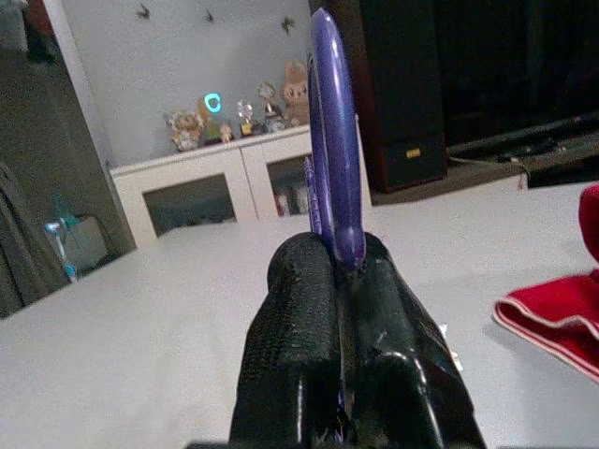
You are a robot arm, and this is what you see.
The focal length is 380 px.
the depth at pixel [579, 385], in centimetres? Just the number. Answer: 25.0
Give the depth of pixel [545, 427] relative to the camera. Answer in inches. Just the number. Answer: 9.0
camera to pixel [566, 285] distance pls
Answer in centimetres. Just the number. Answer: 31.7
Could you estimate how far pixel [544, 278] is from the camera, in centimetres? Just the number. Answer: 39.0
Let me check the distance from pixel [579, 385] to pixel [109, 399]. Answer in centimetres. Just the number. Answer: 37.9
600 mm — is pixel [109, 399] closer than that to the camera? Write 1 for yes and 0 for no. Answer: 1
